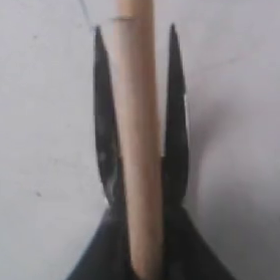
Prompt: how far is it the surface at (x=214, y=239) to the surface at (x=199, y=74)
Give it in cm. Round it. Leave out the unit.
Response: 4

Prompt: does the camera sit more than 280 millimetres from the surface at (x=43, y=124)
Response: no

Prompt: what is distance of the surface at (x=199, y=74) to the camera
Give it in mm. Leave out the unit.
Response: 131

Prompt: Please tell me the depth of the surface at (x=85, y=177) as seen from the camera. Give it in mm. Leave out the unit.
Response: 134

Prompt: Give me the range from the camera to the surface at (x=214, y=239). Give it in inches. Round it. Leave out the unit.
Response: 5

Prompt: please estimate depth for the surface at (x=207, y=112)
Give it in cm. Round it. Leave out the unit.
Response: 13

